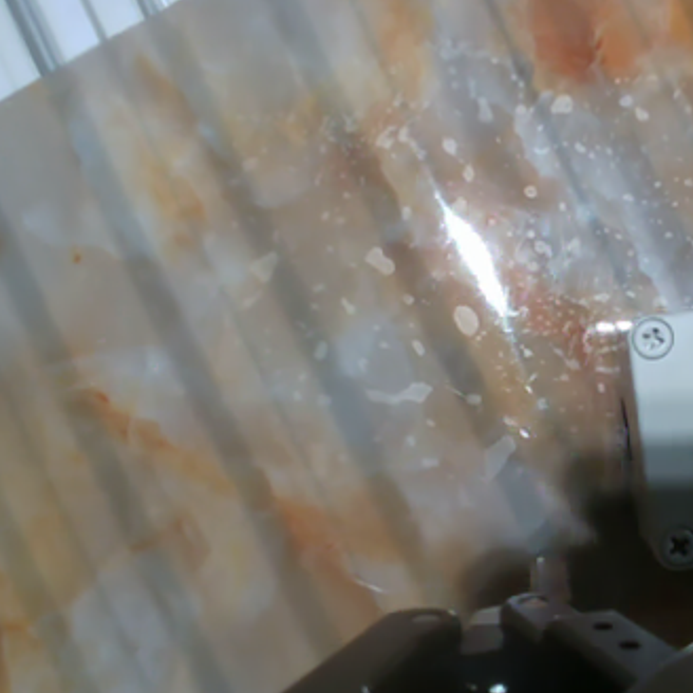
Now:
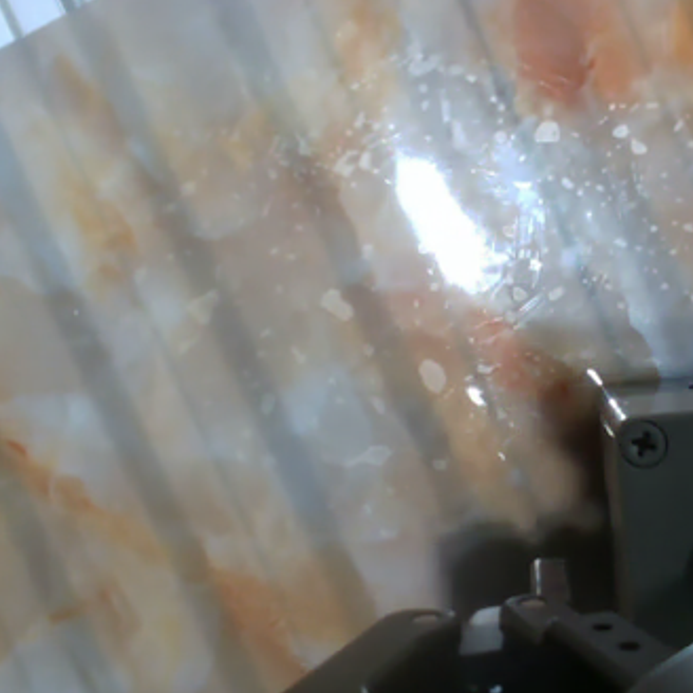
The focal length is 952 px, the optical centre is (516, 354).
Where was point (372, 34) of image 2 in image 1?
[408, 26]
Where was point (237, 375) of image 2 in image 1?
[294, 325]
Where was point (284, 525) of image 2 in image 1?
[337, 458]
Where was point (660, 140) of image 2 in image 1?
[660, 107]
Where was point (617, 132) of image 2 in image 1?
[623, 101]
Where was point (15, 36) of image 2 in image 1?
[100, 40]
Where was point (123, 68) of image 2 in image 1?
[193, 63]
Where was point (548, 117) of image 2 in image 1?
[562, 91]
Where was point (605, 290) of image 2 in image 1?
[616, 240]
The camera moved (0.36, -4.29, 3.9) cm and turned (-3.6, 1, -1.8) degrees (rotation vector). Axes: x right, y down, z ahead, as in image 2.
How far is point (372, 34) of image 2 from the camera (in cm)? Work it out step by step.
In image 1: (408, 26)
Lens distortion: small
With the camera's turn undone = (408, 26) rotated by (3.6, -1, 1.8) degrees = (400, -47)
Shift in y = -47 - 34 = -81 px
Pixels from centre = -47 - 354 = -401 px
Depth = (focal length × move down - pixels from centre × move ahead) / shift = (952 × (-4.29) - (-401) × 3.9) / (-81) = (-4084.08 - (-1563.9)) / (-81) = -2520.18 / (-81) = 31.1 cm
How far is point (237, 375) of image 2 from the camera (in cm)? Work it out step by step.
In image 1: (294, 325)
Lens distortion: small
With the camera's turn undone = (294, 325) rotated by (3.6, -1, 1.8) degrees = (277, 257)
Shift in y = 257 - 375 = -118 px
Pixels from centre = 257 - 354 = -97 px
Depth = (focal length × move down - pixels from centre × move ahead) / shift = (952 × (-4.29) - (-97) × 3.9) / (-118) = (-4084.08 - (-378.3)) / (-118) = -3705.78 / (-118) = 31.4 cm
